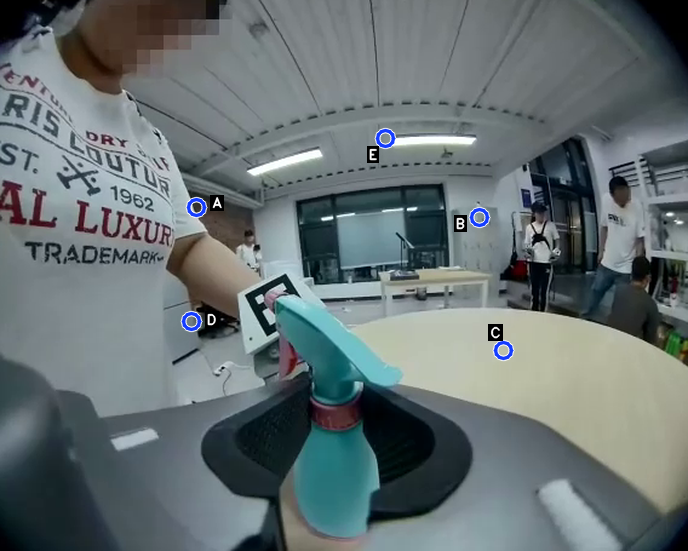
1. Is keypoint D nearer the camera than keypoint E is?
Yes
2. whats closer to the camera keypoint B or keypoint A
Keypoint A
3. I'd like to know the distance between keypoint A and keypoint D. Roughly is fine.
7 ft
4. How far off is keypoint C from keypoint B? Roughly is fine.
13 ft
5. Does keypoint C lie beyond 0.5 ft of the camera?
Yes
